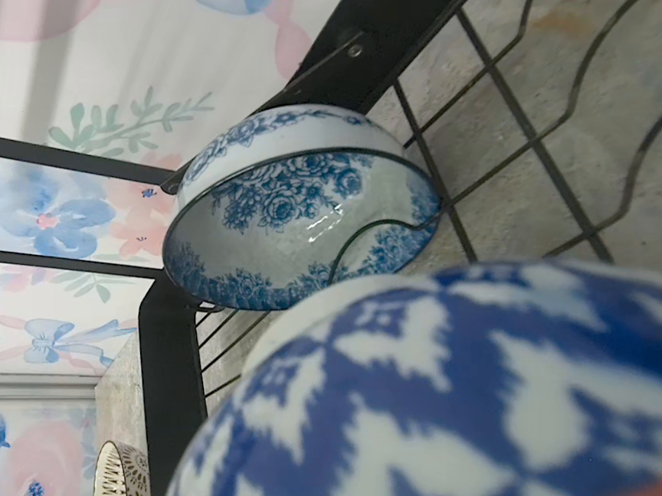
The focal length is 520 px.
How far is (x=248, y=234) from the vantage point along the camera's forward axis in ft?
0.912

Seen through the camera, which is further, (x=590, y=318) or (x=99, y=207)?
(x=99, y=207)

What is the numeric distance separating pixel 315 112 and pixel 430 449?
165mm

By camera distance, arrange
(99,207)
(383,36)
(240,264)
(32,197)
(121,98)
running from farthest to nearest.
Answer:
(99,207) > (32,197) > (121,98) > (240,264) > (383,36)

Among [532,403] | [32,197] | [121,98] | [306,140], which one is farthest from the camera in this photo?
[32,197]

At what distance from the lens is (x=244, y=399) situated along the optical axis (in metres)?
0.073

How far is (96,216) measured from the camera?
433mm

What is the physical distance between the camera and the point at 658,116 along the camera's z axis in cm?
20.0

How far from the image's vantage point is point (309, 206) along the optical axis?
0.282 meters

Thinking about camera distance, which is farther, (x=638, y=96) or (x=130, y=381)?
(x=130, y=381)

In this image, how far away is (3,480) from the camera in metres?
0.616

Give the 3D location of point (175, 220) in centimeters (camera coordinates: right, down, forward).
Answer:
(-6.5, -1.1, 20.6)

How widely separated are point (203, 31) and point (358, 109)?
0.405 feet

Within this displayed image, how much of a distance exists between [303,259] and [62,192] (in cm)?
24.3

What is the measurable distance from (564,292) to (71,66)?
32.7 centimetres

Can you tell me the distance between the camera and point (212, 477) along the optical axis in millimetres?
65

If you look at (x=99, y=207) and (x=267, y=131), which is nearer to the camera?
(x=267, y=131)

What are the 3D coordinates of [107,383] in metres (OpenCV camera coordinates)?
(-0.311, 0.181, 0.668)

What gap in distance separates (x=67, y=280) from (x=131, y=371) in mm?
146

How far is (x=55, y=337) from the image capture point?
0.606 metres

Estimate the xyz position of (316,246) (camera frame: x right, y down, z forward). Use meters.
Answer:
(-0.011, 0.000, 0.286)

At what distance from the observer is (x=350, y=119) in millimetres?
211
